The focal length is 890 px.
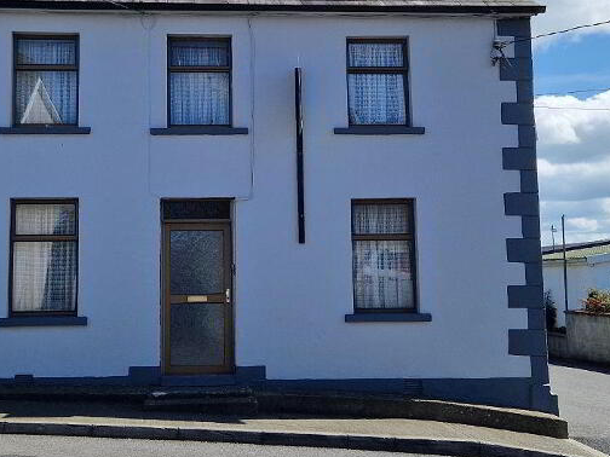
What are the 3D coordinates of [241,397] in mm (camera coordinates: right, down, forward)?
(-815, 2142, 11477)

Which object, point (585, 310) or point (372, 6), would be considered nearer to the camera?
point (372, 6)

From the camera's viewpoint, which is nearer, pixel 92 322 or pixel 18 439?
pixel 18 439

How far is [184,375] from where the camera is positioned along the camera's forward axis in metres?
12.5

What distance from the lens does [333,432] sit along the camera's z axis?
10.5 meters

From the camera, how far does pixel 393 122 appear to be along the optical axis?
13.2 meters

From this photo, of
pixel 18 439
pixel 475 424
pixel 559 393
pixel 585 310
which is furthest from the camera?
pixel 585 310

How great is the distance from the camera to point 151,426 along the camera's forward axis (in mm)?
10056

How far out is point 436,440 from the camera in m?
10.4

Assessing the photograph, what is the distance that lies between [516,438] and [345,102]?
5079 mm

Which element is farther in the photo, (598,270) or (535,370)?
(598,270)

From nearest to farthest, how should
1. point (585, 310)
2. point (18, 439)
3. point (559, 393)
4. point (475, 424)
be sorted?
point (18, 439), point (475, 424), point (559, 393), point (585, 310)

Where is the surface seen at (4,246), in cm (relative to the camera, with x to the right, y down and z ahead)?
(-410, 24, 1197)

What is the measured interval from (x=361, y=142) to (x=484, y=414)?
4055 mm

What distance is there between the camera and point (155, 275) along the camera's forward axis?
12.3 meters

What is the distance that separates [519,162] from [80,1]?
672cm

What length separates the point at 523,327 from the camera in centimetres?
1311

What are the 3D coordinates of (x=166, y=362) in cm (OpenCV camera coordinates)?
(-194, 186, 1248)

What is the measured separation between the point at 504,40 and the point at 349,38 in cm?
229

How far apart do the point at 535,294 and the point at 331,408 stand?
141 inches

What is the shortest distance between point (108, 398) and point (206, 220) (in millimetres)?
2789

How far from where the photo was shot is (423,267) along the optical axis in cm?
1292

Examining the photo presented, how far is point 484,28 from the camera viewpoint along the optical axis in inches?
523
